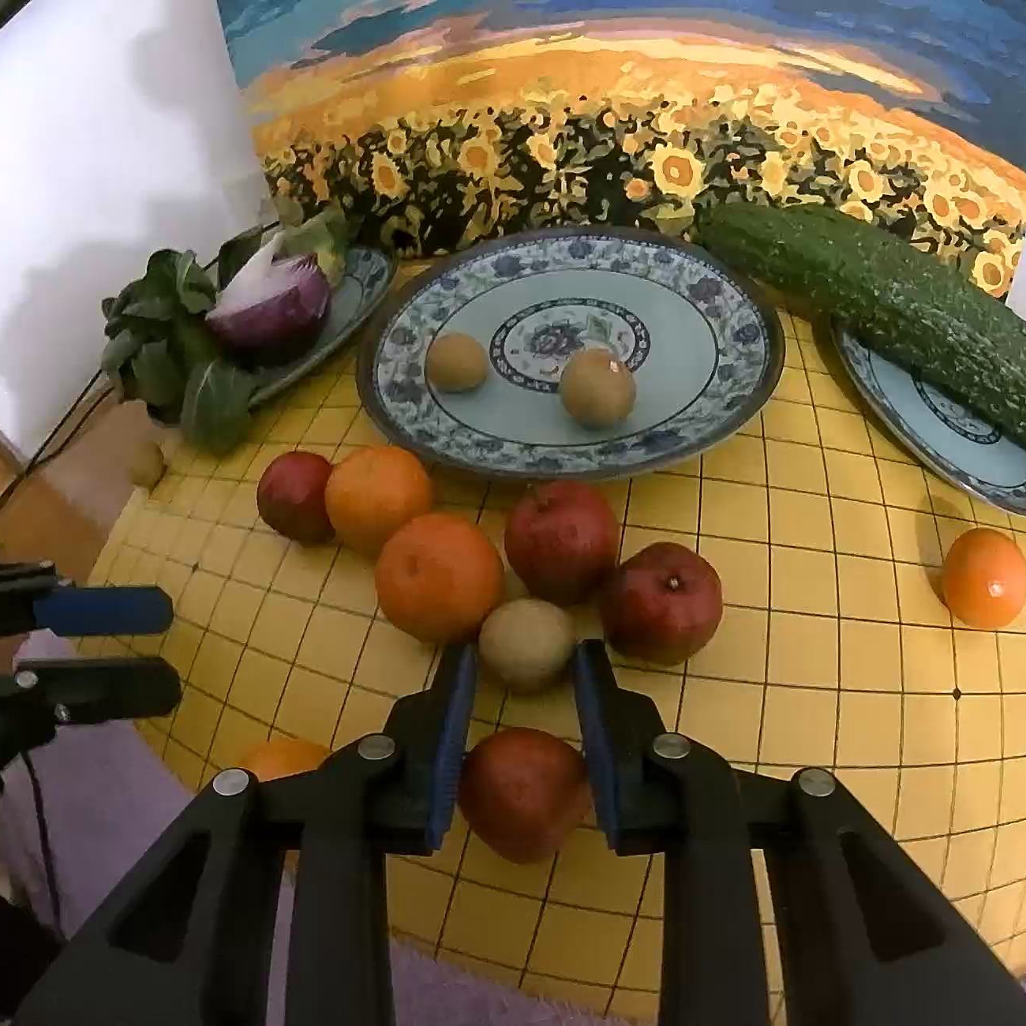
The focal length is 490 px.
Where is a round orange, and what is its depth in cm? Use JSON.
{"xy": [439, 571], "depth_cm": 11.7}
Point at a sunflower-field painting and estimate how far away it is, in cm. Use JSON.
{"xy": [453, 122], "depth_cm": 19.8}
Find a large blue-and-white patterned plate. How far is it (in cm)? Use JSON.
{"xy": [698, 340], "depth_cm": 18.3}
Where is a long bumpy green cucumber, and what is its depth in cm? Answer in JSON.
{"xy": [913, 308], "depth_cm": 12.6}
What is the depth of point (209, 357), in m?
0.19
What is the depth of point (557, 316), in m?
0.20
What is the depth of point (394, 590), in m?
0.12
